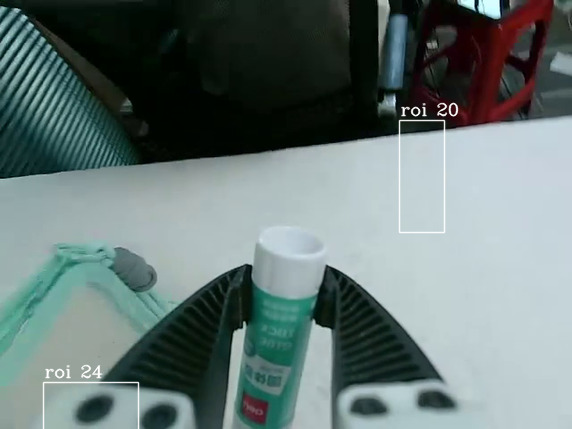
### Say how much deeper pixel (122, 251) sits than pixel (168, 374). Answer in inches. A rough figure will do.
14 inches

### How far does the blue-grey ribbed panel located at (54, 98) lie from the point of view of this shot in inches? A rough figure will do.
42 inches

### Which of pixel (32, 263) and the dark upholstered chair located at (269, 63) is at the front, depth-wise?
pixel (32, 263)

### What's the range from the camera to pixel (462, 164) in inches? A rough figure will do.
20 inches

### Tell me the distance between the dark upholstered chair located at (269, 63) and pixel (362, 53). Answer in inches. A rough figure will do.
5 inches

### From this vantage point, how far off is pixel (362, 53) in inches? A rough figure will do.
22 inches

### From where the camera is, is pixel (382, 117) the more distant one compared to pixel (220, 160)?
yes

